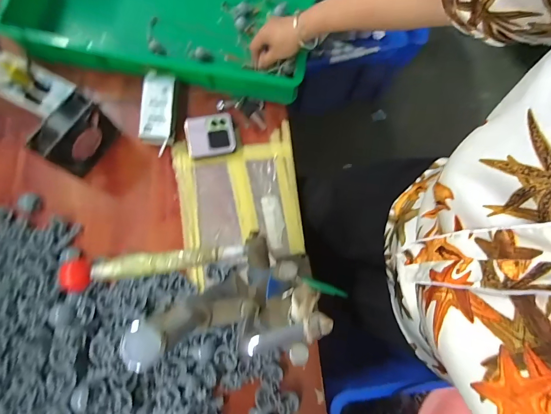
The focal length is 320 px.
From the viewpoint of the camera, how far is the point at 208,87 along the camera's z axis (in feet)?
2.085

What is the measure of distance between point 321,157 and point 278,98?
120.0cm

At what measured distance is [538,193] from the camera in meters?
0.200

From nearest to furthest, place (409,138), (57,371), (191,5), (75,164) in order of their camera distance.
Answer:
(57,371) → (75,164) → (191,5) → (409,138)

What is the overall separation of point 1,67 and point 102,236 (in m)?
0.357

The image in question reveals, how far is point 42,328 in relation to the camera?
517 millimetres

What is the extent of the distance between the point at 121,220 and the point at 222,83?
321 millimetres

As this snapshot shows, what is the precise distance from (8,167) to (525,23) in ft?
2.712

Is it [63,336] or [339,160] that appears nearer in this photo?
[63,336]

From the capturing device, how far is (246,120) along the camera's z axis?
2.067 feet

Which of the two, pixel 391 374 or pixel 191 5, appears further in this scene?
pixel 191 5

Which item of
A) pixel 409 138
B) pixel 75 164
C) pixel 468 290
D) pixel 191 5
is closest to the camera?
pixel 468 290

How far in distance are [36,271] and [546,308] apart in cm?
67.7

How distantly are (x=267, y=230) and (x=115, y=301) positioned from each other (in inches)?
11.36

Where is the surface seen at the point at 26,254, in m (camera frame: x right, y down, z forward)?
(-0.437, 0.082, 0.560)

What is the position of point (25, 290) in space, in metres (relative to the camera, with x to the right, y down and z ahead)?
(-0.414, 0.138, 0.529)

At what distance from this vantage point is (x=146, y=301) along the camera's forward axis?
1.808ft

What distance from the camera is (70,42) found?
0.583m

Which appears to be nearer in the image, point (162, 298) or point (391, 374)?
point (162, 298)

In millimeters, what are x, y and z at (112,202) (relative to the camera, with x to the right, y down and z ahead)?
(-307, -9, 603)

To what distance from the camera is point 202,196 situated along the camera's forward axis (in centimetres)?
61.0

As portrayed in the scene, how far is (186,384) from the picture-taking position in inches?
19.92

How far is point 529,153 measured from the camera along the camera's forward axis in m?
0.215
